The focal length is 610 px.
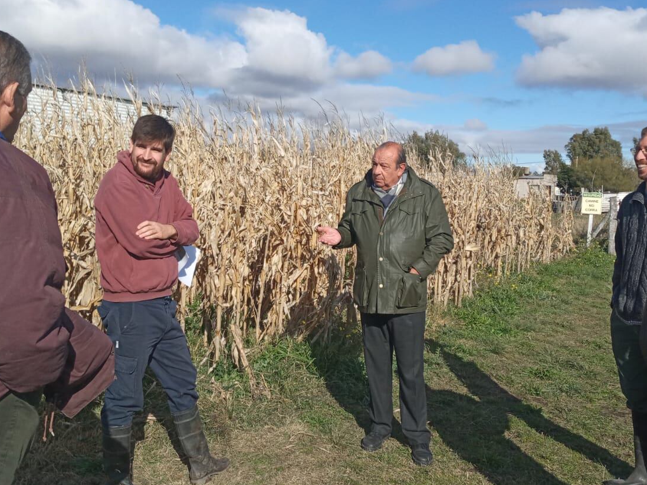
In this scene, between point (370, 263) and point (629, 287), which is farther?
point (370, 263)

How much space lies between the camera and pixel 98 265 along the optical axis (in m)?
4.38

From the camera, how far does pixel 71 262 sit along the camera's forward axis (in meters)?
4.36

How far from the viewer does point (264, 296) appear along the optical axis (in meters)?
5.91

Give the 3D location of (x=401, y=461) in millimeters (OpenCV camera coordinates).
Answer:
(528, 1482, 4178)

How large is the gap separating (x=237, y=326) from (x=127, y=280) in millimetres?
1925

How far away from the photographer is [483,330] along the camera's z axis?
25.6 ft

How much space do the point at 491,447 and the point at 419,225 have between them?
172 cm

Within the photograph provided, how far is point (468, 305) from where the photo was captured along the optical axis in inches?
357

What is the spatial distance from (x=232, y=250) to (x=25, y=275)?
11.7 ft

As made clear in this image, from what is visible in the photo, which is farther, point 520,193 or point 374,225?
point 520,193

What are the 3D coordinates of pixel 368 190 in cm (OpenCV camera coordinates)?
(32, -37, 424)

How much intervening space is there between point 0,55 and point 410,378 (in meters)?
3.19

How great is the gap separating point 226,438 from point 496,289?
6.89m

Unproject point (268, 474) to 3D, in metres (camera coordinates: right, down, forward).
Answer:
(-0.35, 1.48, 3.93)

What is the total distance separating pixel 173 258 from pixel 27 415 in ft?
5.40

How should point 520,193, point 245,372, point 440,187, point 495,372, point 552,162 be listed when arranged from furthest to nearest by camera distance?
point 552,162 > point 520,193 > point 440,187 > point 495,372 > point 245,372

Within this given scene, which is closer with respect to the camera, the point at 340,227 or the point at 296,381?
the point at 340,227

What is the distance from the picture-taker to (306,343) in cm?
600

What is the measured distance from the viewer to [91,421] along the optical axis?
4.25 metres

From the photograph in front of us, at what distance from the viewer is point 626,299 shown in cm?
347

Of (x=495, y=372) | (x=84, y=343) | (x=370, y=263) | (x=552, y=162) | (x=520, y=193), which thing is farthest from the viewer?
(x=552, y=162)

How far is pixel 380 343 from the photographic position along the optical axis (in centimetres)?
424
